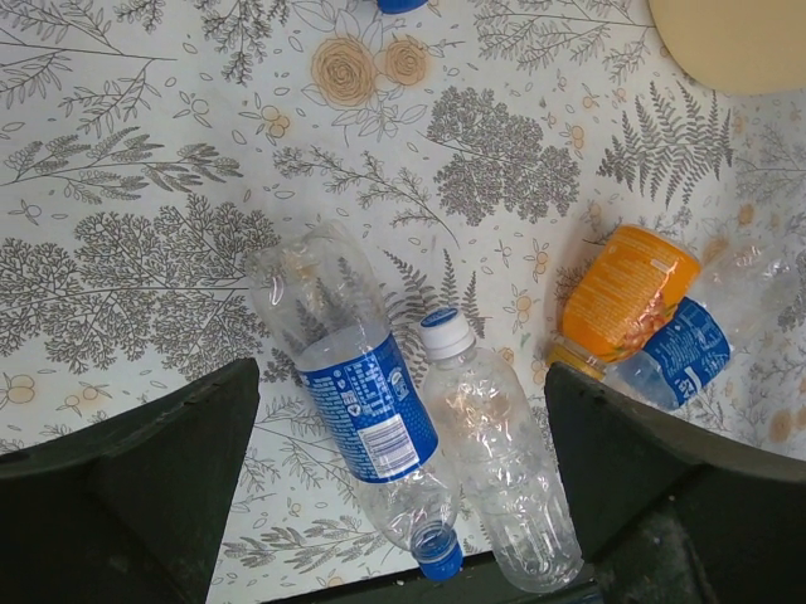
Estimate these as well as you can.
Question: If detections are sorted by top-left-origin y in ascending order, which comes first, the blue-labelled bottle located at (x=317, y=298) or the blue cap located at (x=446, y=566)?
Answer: the blue-labelled bottle

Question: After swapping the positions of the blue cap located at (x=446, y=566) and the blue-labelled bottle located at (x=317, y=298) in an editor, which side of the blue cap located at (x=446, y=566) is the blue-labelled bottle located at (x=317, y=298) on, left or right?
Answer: right

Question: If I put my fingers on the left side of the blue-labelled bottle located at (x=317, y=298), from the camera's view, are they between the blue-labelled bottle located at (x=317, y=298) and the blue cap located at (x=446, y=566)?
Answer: no

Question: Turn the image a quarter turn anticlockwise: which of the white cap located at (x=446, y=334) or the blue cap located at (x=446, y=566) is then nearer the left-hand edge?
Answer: the white cap

